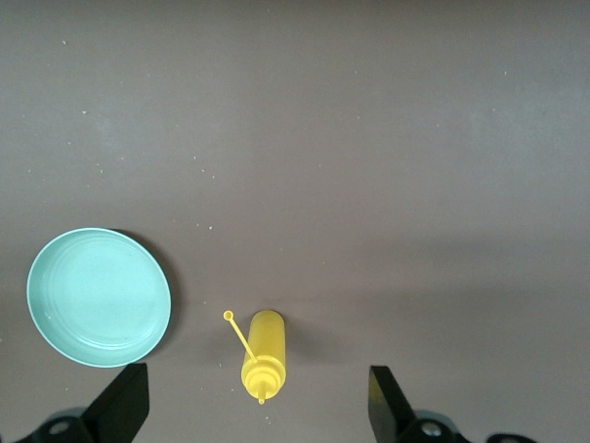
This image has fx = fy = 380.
Q: Tell me whether the jaws would still fall short of the plate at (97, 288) once pushed 0.2m along their axis. Answer yes or no.
A: yes
Q: Tell me whether the jaws would still fall short of the yellow bottle once pushed 0.42m along their axis. Answer yes or no.
A: no
Q: Should the TCP slide left or right to align with the plate?
A: left
